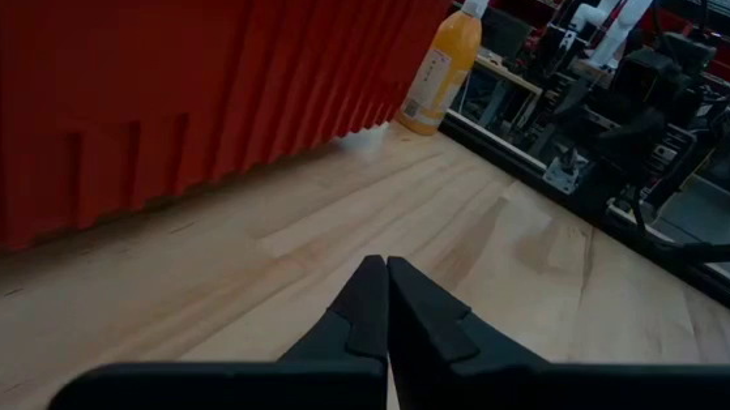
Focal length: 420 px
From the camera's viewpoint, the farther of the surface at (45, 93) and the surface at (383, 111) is the surface at (383, 111).
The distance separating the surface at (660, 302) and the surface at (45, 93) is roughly 0.66 m.
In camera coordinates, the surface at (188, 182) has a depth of 0.29 m.
